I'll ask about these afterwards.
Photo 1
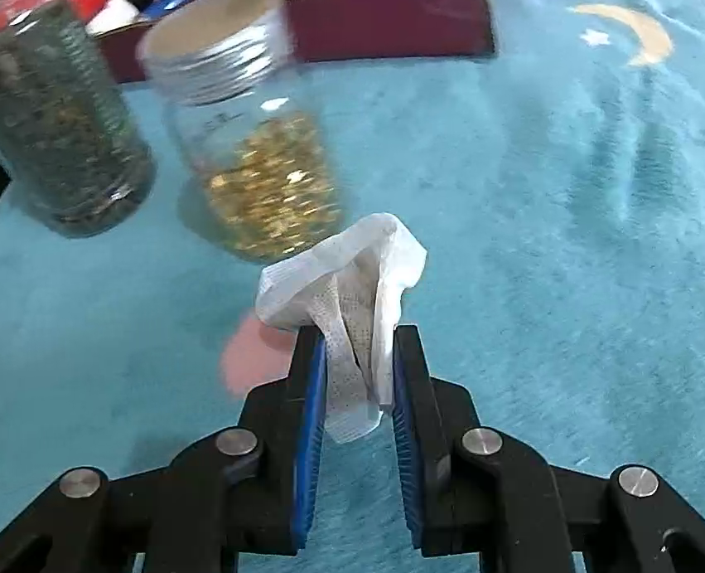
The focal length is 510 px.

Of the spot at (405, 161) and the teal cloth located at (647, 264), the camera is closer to the teal cloth located at (647, 264).
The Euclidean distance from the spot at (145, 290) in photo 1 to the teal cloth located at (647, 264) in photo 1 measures 167 mm.
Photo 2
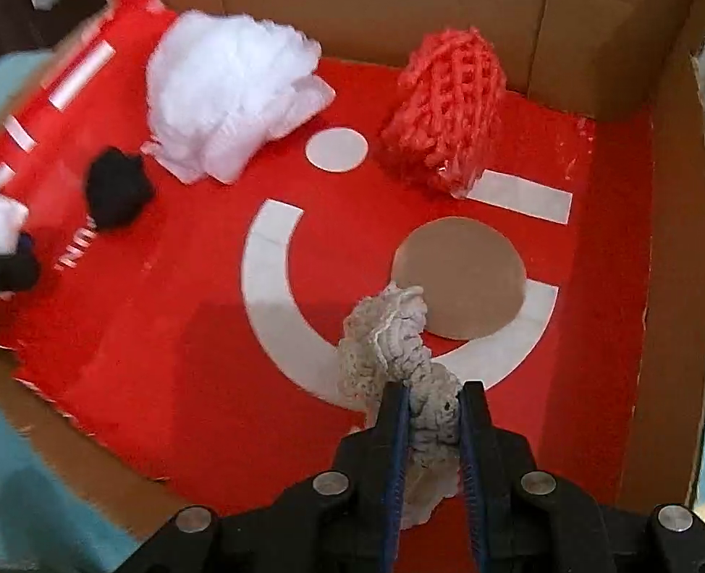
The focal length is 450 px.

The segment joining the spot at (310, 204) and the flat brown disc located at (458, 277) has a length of 79 mm.
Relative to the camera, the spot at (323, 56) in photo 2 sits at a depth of 269 mm.
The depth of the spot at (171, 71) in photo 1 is 112 mm.
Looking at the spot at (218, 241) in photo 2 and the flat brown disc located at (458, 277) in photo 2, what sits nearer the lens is the flat brown disc located at (458, 277) in photo 2.
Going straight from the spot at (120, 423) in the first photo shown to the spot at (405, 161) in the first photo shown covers 134 mm.
